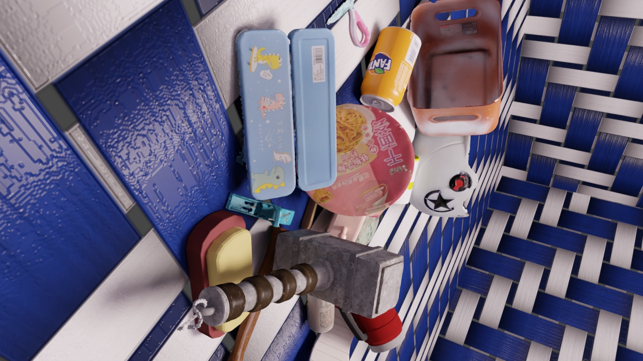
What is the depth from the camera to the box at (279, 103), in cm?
57.3
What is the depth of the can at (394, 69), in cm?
84.5
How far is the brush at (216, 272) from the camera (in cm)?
59.0
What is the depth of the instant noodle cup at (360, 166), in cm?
72.5
